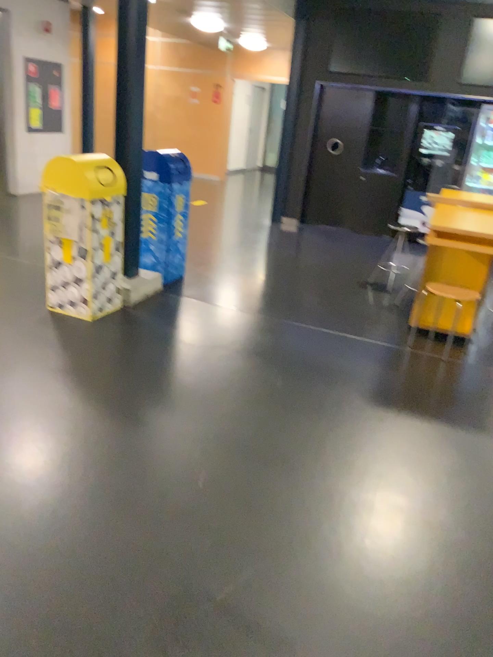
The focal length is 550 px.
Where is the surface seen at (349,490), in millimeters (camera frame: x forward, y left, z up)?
(2322, -441, -719)

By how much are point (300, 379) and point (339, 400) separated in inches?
11.2

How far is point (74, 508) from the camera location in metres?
2.04

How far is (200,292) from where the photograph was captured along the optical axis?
4.52 metres

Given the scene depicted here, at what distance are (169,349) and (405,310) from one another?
2233 mm

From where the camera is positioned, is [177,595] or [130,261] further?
[130,261]

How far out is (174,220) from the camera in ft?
14.9

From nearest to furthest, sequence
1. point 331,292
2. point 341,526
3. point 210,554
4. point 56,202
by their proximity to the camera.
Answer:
point 210,554 → point 341,526 → point 56,202 → point 331,292

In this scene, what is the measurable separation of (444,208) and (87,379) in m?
2.46

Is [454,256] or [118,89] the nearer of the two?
[454,256]

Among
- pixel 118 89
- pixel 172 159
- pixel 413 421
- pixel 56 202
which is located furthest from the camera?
pixel 172 159

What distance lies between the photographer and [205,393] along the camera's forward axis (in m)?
2.98

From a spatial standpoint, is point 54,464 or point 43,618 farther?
point 54,464

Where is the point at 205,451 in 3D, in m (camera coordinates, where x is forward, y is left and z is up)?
(2.47, 0.18, -0.59)

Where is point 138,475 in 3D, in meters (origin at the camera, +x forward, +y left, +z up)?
(2.27, 0.44, -0.64)

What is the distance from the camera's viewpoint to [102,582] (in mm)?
1743

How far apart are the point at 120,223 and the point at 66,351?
42.4 inches

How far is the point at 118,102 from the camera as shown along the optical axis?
12.7ft

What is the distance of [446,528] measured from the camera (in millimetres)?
2170

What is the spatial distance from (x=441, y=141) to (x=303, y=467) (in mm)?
3363

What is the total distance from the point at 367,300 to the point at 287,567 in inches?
127

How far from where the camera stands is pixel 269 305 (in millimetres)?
4395

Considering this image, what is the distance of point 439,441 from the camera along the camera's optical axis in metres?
2.77
